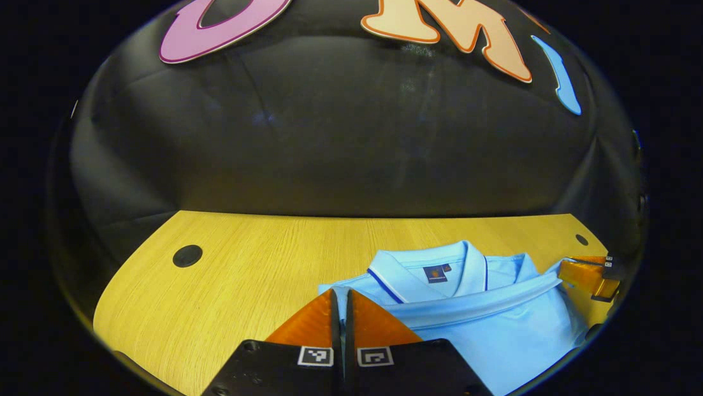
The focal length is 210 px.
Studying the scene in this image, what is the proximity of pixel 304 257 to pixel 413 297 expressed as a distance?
14.5cm

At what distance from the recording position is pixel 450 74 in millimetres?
215

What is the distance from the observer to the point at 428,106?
24.3 centimetres

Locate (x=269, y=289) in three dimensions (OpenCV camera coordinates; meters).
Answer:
(-0.091, 0.115, 0.191)

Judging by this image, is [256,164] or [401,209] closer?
[256,164]

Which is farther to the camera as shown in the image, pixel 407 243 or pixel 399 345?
pixel 407 243

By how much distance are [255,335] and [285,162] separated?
0.248m

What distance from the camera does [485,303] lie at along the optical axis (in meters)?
0.151

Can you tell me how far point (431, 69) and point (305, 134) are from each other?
0.205 metres

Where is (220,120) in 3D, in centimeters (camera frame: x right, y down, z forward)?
(-18.5, -12.8, 22.8)

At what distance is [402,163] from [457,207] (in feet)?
0.496

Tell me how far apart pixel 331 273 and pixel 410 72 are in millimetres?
310

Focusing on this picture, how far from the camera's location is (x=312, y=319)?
0.316ft

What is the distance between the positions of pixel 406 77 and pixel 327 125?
133 mm

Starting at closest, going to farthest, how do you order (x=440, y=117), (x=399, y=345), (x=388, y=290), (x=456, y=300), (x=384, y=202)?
(x=399, y=345) → (x=456, y=300) → (x=388, y=290) → (x=440, y=117) → (x=384, y=202)

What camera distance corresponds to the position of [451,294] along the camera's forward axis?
187mm

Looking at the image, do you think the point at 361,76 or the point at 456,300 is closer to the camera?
the point at 456,300

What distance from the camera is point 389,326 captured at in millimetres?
89

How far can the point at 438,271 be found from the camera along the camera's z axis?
22.1cm

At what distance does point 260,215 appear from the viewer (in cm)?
33.0

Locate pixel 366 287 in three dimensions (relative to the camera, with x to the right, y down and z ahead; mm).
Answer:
(17, 109, 199)

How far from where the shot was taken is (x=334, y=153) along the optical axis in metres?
0.275

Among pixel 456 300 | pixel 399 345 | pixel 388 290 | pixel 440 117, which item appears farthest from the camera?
pixel 440 117
